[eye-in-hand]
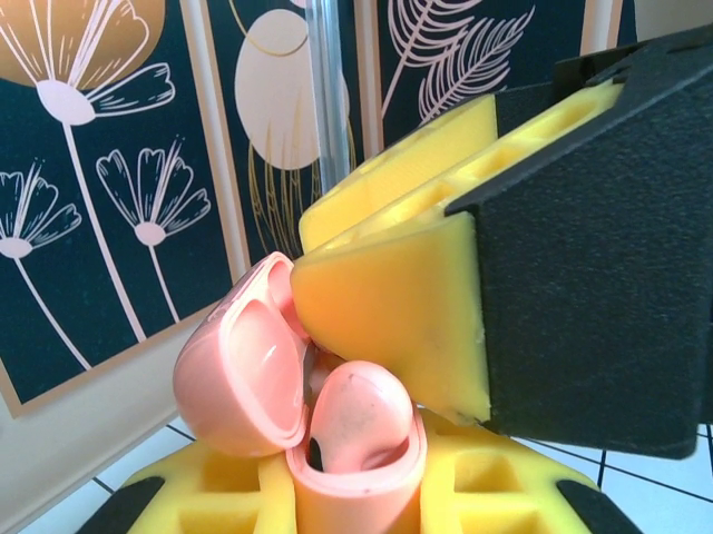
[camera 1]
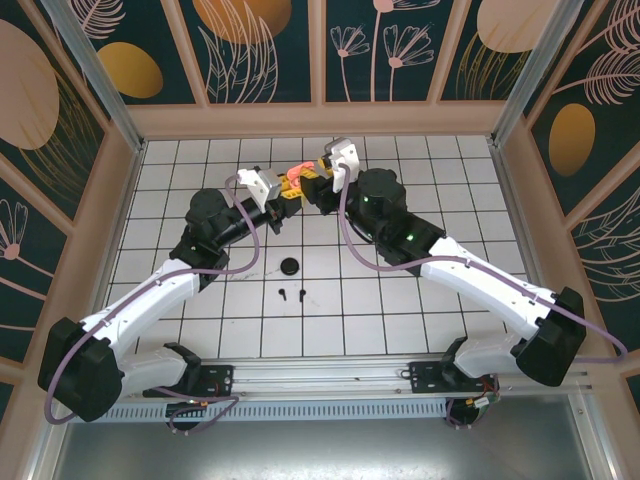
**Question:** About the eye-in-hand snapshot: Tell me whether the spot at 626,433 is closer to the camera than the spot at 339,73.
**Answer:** yes

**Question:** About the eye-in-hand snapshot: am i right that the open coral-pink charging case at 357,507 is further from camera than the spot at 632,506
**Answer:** no

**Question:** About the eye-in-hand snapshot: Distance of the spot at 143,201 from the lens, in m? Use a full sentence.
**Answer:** Looking through the camera, the spot at 143,201 is about 0.552 m away.

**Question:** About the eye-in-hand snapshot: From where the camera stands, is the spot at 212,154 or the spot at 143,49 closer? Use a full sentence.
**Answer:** Comparing the spot at 212,154 with the spot at 143,49, the nearer to the camera is the spot at 143,49.

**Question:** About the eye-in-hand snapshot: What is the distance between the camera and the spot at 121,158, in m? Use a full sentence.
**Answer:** The scene depth at the spot at 121,158 is 0.521 m.

